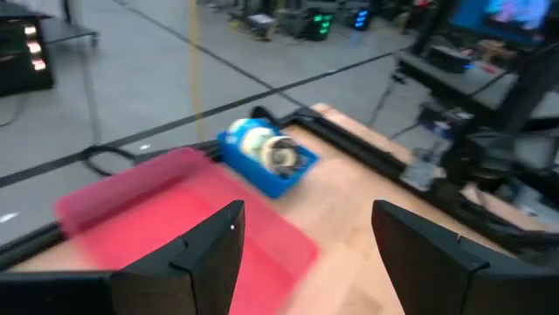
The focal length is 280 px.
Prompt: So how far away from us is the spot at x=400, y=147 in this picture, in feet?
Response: 2.4

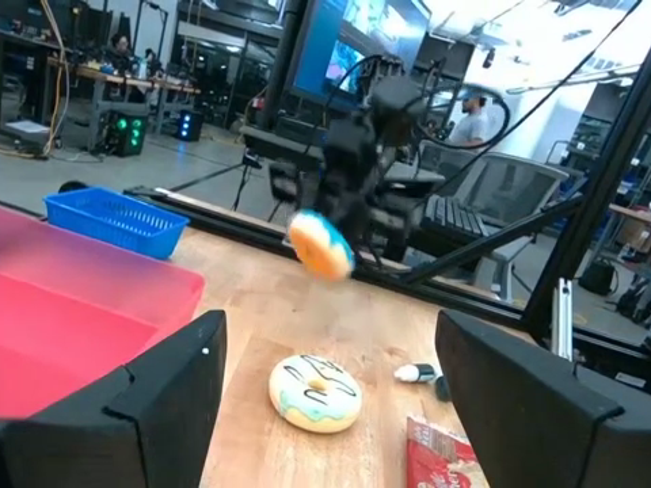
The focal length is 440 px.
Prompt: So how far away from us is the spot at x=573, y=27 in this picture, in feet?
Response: 12.7

